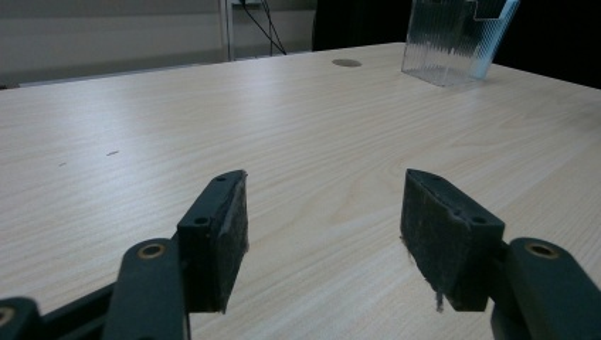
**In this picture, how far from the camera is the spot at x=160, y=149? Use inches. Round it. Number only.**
10

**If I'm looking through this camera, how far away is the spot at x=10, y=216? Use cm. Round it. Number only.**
18

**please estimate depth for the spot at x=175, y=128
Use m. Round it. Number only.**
0.28

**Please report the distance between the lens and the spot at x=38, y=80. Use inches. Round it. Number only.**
44

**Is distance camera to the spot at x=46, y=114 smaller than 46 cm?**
Yes

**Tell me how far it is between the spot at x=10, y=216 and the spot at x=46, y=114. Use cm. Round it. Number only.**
15

